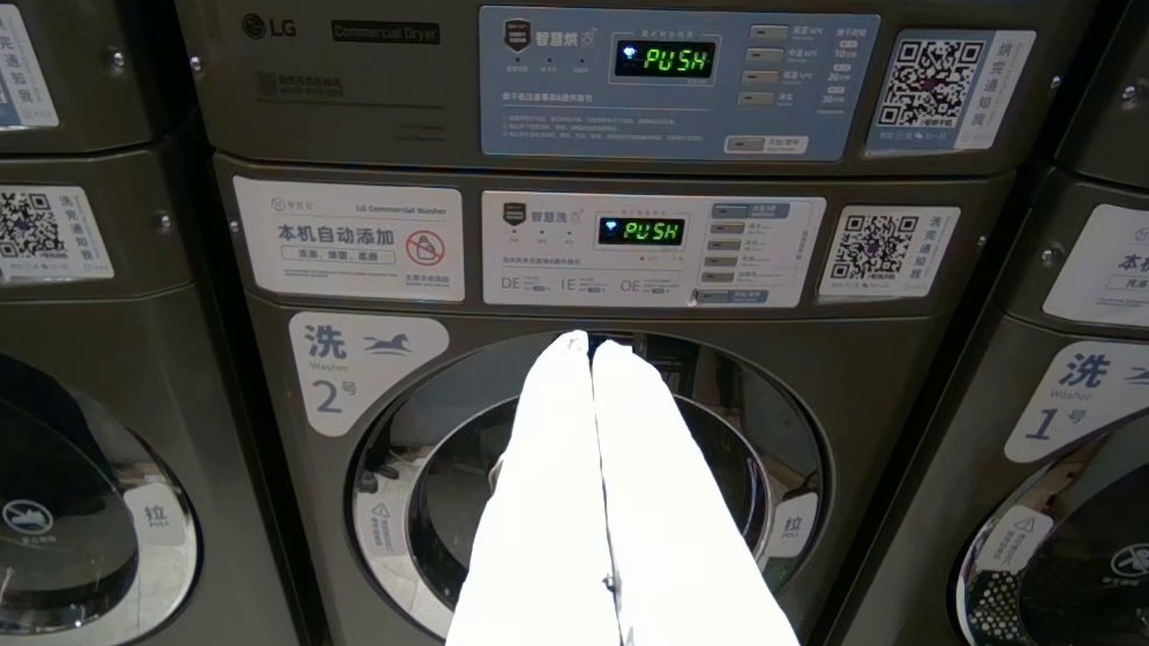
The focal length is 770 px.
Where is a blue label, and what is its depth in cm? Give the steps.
Position in the image: (609, 82)
Endpoints: (481, 80), (859, 89)
Apparent span = √((859 − 481)² + (89 − 80)²) = 378 px
True span ≈ 27.7 cm
Depth = focal length × true span / apparent span = 770 × 27.7 / 378 = 56.4 cm
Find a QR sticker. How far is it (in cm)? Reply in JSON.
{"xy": [36, 218], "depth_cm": 63.6}
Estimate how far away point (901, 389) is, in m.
0.75
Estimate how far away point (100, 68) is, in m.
0.58
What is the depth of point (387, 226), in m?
0.63
